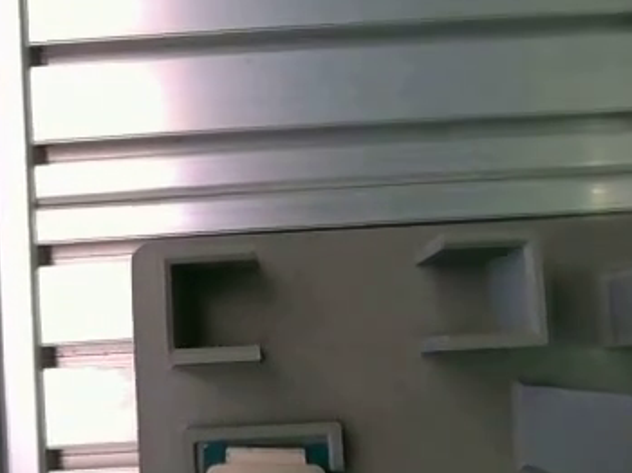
Query: Which is nearer in depth, the spot at pixel 360,210 or the spot at pixel 553,428?
Result: spot at pixel 553,428
Query: What distance is the spot at pixel 85,372 from the camera at (cm)? Leave out the unit.
Result: 26.8
Query: what is distance of the spot at pixel 531,145 to the camera
Measure in cm. Leave out the unit.
Result: 29.7
Query: camera to the spot at pixel 416,439 distance pls
Measure in cm. Leave out the unit.
Result: 26.7
Query: How far does the spot at pixel 439,385 lie from the point of view of this shot (cm)? Leave out the unit.
Result: 27.1
Query: How far is the spot at pixel 573,383 from where the picture was taken (cm)? Leave out the unit.
Result: 27.7
